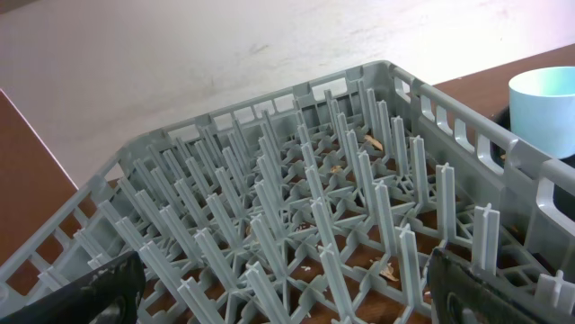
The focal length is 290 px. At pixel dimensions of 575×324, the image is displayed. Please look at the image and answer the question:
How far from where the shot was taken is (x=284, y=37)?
547 millimetres

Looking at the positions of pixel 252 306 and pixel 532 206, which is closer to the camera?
pixel 532 206

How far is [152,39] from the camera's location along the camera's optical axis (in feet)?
1.790

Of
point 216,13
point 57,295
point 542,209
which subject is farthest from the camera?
point 216,13

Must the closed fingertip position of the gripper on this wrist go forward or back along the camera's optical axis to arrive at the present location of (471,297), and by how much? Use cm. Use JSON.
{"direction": "back", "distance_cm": 2.1}

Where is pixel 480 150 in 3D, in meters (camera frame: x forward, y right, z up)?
(0.269, 0.179, 0.011)

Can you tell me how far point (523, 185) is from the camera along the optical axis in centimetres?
22.2

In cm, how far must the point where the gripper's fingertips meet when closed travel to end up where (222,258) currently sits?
20.0

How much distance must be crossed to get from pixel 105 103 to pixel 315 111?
17.15 inches

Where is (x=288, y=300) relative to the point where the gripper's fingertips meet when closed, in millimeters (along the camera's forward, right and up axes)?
(171, 2, -92)

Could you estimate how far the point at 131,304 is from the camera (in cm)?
8.8

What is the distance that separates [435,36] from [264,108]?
35.3 cm

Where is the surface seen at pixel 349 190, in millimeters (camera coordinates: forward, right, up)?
(368, 77, -35)

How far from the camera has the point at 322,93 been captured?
54.6 centimetres

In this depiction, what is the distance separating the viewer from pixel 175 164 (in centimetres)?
52.2

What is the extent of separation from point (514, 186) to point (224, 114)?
1.500 ft

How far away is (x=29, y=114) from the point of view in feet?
2.007

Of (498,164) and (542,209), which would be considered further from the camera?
(498,164)

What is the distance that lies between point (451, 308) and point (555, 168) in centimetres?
16.9

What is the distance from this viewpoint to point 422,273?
9.89 inches

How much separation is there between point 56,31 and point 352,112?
57.0 cm

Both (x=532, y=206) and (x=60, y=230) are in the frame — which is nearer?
(x=532, y=206)

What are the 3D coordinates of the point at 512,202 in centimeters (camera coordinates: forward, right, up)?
(24.1, 18.8, -3.3)

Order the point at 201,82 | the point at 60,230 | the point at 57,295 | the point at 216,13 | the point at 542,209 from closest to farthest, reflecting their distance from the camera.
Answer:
the point at 57,295
the point at 542,209
the point at 60,230
the point at 216,13
the point at 201,82

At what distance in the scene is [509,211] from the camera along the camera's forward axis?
0.248m

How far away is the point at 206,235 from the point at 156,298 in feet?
0.408

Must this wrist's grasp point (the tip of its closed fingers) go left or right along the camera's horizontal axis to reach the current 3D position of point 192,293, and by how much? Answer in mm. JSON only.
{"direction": "left", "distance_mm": 68}
